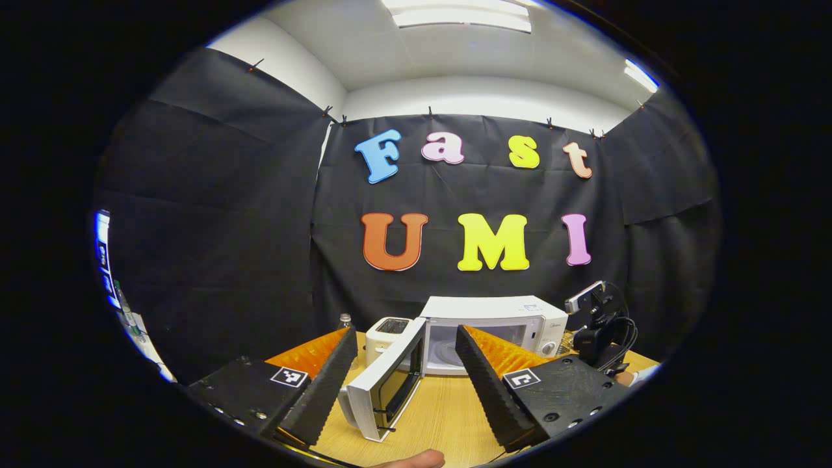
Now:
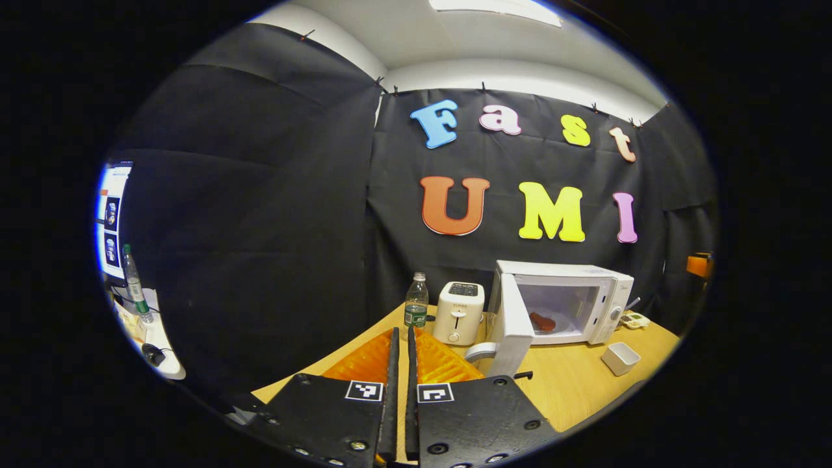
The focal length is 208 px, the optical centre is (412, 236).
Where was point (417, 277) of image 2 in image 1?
[343, 318]
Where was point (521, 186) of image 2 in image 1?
[461, 218]
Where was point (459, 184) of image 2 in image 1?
[398, 221]
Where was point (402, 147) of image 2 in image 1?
[345, 182]
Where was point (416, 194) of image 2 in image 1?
[358, 230]
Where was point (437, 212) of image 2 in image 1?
[377, 249]
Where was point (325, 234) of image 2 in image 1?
[273, 271]
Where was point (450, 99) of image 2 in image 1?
[394, 129]
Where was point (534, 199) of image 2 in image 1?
[474, 231]
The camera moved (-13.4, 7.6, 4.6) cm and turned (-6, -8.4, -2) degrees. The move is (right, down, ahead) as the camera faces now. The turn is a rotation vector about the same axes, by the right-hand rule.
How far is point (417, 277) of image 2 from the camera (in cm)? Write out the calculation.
Match in image 1: (343, 318)
Lens distortion: too large to triangulate
Depth by eye ≈ 51.2 cm
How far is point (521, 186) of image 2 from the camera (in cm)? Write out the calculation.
Match in image 1: (461, 218)
Lens distortion: too large to triangulate
Depth by eye ≈ 81.9 cm
